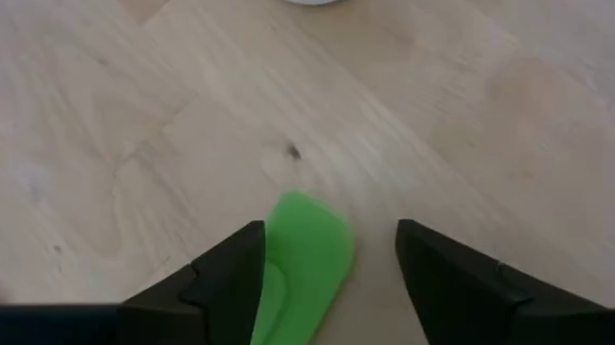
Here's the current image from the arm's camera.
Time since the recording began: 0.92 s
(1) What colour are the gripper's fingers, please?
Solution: Black
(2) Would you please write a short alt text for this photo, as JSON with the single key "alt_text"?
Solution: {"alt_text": "A robot gripper's two fingers above a wooden surface, with an object between them."}
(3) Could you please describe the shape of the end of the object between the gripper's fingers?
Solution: It is a flat, roughly rectangular end with rounded corners.
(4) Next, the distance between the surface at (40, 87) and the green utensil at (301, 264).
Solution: 14.3 centimetres.
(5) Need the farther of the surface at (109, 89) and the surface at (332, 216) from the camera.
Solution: The surface at (109, 89).
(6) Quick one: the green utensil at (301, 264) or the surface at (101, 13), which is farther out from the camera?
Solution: The surface at (101, 13).
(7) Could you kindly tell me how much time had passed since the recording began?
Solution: 0.92 s
